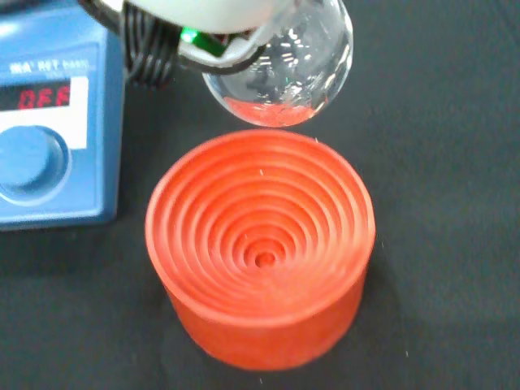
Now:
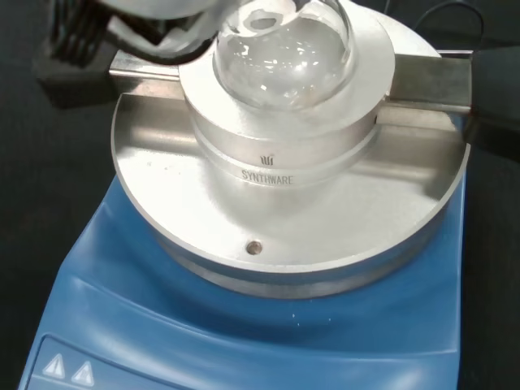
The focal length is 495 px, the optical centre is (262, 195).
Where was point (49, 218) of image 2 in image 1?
out of view
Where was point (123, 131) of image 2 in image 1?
out of view
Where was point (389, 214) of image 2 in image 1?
out of view
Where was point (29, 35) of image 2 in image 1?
out of view
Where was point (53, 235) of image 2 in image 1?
out of view
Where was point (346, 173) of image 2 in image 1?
out of view
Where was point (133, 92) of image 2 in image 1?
out of view
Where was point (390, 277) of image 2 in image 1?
out of view
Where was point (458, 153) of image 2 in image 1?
out of view
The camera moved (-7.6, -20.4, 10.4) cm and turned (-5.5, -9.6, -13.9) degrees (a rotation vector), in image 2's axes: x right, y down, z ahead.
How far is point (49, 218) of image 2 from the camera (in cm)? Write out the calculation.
In image 1: out of view, so can't triangulate
Estimated depth ~ 26.7 cm
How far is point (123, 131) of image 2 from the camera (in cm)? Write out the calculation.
In image 1: out of view, so can't triangulate
Estimated depth ~ 19.9 cm
